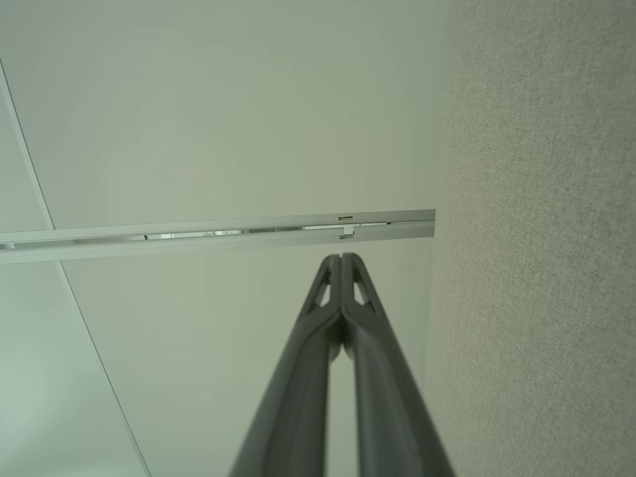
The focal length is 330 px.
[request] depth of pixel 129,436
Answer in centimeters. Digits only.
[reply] 103
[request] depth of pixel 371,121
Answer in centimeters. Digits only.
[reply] 71
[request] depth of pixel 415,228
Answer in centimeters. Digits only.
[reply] 78
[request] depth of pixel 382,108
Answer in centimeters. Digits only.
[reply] 70
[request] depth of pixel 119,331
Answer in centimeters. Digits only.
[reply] 88
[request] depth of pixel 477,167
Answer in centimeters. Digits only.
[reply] 24
